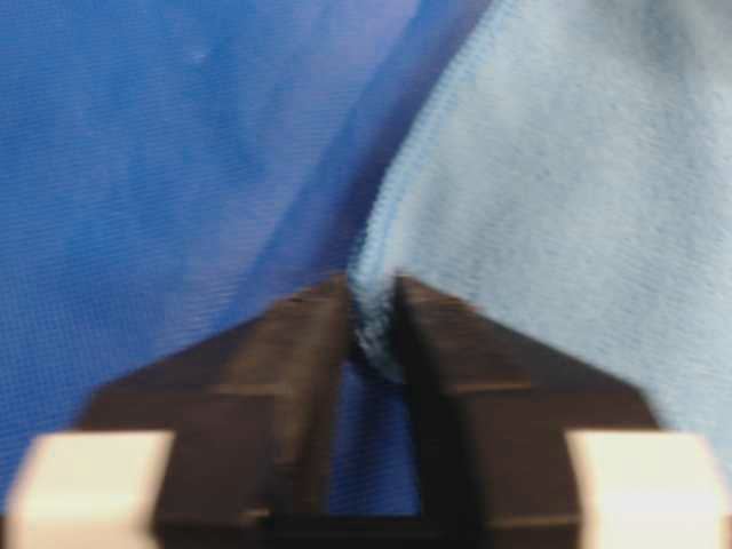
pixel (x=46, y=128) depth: 6.9 inches
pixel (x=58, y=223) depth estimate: 6.6 inches
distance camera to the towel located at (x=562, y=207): 7.4 inches
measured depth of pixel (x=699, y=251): 7.3 inches
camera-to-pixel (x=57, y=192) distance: 6.7 inches
